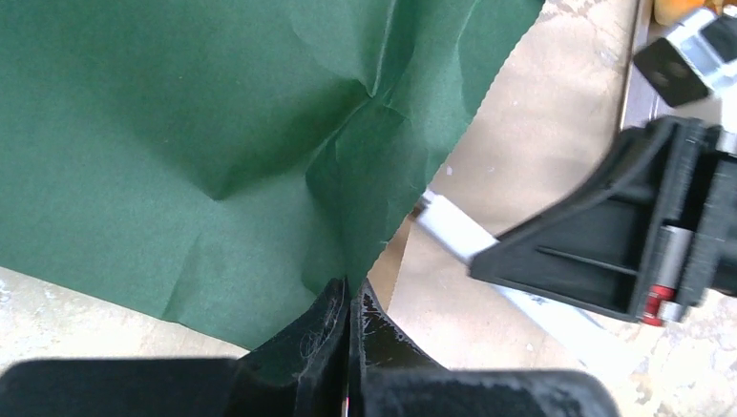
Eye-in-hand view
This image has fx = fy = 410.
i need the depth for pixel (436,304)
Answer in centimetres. approximately 31.8 cm
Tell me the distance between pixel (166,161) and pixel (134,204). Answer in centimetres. approximately 3.2 cm
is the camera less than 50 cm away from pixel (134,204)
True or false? true
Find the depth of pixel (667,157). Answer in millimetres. approximately 189 mm
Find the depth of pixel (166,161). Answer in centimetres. approximately 23.4 cm
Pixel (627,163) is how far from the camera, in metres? approximately 0.199 m
